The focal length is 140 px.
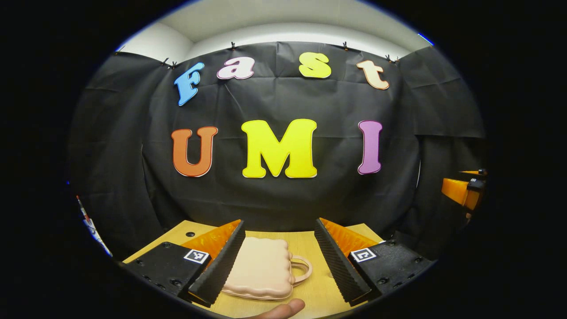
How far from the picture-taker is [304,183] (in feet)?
2.07

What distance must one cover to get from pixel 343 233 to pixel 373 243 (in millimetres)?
32

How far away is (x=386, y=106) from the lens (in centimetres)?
59.4

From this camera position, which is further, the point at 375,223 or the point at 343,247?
the point at 375,223

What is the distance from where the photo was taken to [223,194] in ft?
2.09

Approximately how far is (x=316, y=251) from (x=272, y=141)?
579 mm

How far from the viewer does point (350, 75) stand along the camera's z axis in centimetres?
61.1

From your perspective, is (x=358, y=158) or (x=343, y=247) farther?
(x=358, y=158)

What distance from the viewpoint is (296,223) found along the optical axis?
2.130ft

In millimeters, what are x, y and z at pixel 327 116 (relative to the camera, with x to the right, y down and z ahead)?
(217, -245, 624)

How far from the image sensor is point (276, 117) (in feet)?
2.04

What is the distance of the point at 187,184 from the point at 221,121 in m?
0.43

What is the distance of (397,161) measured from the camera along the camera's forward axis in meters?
0.60

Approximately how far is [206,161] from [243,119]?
0.986ft

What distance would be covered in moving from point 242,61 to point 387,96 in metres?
0.91

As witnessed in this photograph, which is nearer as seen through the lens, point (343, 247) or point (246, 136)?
point (343, 247)

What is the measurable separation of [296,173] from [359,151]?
0.33 m

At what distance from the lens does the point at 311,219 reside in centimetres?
65.0

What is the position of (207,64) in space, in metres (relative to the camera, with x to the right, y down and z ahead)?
(-0.497, -0.721, 0.605)

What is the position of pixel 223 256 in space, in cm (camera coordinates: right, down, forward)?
(-4.1, 7.4, 6.9)

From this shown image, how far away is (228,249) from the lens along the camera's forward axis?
0.266 feet
